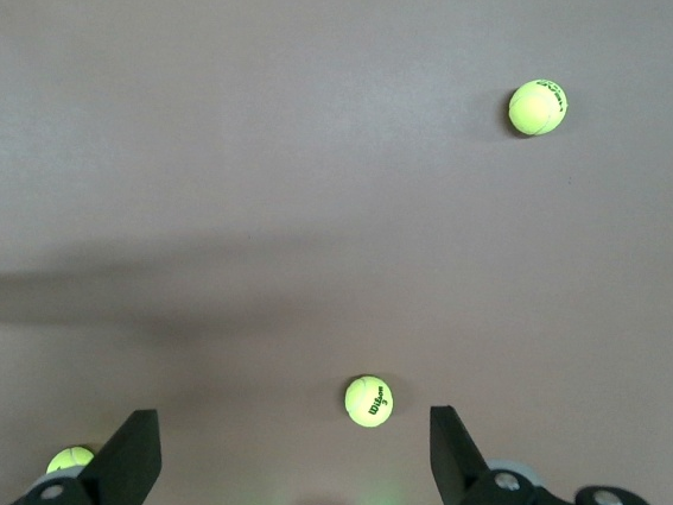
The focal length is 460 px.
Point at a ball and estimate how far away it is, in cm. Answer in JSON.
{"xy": [538, 102], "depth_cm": 55.7}
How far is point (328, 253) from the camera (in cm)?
65.5
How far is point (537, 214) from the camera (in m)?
0.64
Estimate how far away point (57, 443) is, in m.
0.72
